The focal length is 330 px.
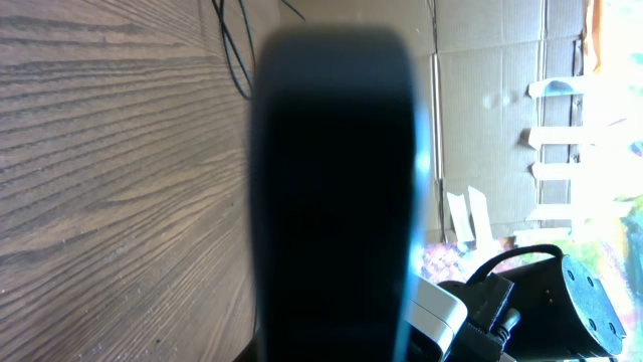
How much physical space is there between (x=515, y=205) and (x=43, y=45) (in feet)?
3.85

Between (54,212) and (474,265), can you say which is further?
(474,265)

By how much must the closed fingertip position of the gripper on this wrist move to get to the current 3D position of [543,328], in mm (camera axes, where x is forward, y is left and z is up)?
(87, -125, -49)

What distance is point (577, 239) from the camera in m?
1.06

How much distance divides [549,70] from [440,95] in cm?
31.5

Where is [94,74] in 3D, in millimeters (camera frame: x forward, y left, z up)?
(202, 142, 67)

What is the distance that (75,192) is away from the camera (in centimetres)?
17.9

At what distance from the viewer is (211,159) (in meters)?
0.36

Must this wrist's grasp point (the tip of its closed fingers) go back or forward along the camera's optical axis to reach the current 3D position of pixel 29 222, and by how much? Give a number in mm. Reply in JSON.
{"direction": "forward", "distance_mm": 57}

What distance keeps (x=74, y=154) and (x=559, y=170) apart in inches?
47.48

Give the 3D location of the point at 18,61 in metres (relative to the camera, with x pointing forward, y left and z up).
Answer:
(0.155, 0.145, 0.057)

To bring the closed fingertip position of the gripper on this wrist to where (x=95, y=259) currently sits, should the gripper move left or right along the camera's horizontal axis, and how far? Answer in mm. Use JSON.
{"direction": "left", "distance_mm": 130}

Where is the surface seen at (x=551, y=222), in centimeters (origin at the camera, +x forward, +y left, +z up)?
(105.2, -74.3, -13.3)

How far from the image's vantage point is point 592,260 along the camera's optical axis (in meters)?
1.07

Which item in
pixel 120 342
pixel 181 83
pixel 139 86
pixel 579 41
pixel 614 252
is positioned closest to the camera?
pixel 120 342

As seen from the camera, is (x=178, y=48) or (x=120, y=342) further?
(x=178, y=48)

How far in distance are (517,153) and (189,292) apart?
1.03m

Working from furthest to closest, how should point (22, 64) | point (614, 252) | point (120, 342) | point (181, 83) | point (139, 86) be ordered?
point (614, 252), point (181, 83), point (139, 86), point (120, 342), point (22, 64)

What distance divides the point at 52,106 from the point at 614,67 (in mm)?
1271

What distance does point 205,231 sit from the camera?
0.33 metres

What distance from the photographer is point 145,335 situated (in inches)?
8.76

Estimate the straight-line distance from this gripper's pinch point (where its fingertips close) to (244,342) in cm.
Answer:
35.8

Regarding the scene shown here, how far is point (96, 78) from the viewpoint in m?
0.20

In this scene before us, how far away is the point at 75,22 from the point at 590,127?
1.23 meters

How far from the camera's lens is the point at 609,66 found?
92.8cm

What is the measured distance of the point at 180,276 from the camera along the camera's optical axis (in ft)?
0.90

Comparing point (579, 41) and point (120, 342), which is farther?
point (579, 41)
